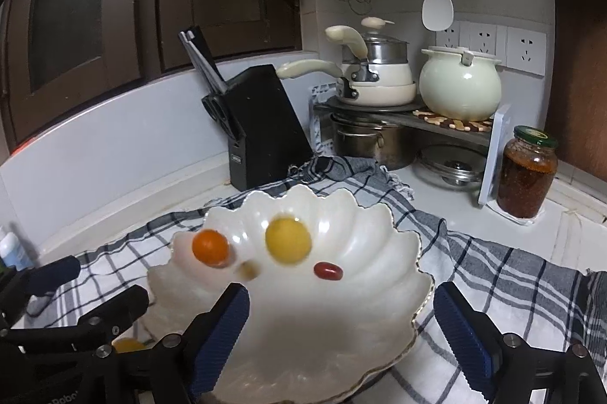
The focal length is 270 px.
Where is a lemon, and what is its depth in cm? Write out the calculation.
Pixel: (287, 238)
Endpoints: (288, 216), (288, 264)
Size in the image = 264 - 216 = 48 px
Real size ≈ 5.8 cm
Distance from the camera = focal length * real size / size in the image = 270 * 5.8 / 48 = 32.6 cm
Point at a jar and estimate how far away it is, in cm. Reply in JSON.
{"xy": [530, 162], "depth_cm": 34.1}
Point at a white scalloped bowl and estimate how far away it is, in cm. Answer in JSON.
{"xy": [314, 338], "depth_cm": 24.2}
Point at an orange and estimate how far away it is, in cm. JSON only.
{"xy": [210, 246], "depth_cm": 27.9}
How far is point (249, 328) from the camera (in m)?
0.250
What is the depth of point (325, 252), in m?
0.340
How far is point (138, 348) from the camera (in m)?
0.189
